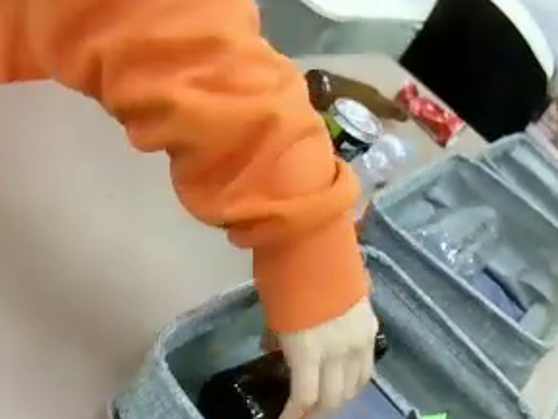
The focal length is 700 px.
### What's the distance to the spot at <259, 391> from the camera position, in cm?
about 47.4 cm

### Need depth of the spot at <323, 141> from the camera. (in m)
about 0.417 m

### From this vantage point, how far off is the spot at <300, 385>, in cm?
about 43.3 cm

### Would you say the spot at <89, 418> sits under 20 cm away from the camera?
nope

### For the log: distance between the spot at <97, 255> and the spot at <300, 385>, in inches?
about 7.9 in

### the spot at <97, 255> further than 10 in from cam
yep

